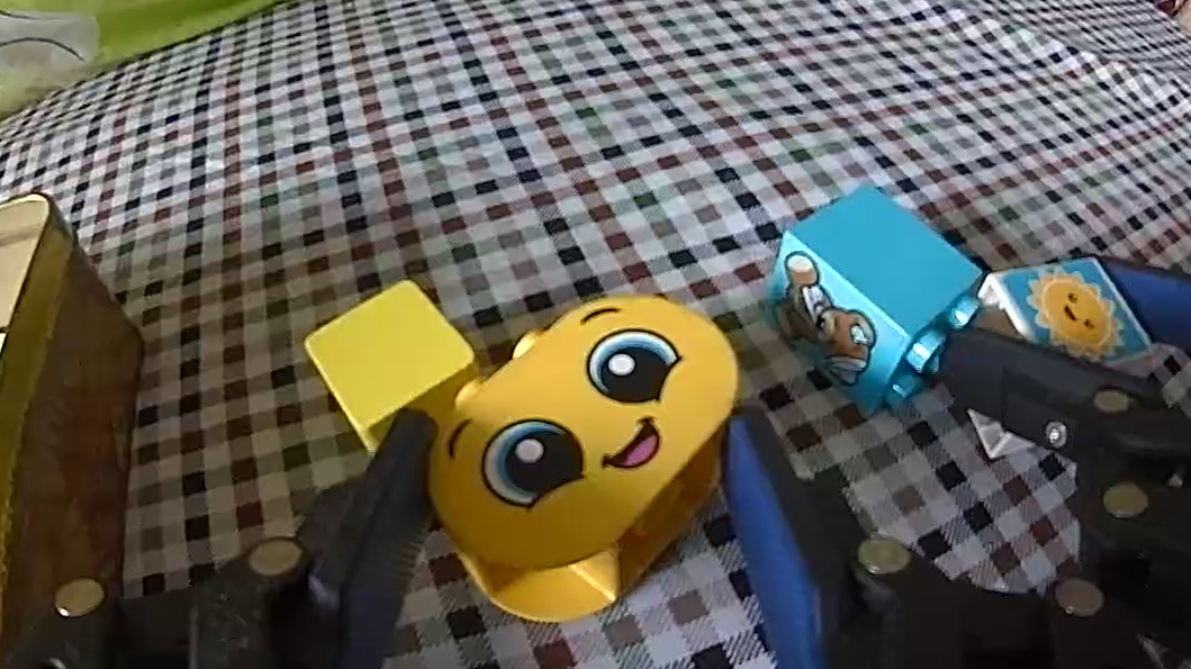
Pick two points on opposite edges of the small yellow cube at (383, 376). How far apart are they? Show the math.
Real span ≈ 2.9 cm
Endpoints: (339, 404), (457, 332)
Span in the image = sqrt((457 - 339)^2 + (404 - 332)^2) = 138 px
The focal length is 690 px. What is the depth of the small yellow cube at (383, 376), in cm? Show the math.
Depth = focal length * real span / span in the image = 690 * 2.9 / 138 = 14.5 cm
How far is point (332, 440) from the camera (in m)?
0.149
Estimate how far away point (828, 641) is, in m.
0.064
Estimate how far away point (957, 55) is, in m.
0.265
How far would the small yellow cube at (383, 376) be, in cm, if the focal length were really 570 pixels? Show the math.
Depth = focal length * real span / span in the image = 570 * 2.9 / 138 = 12.0 cm
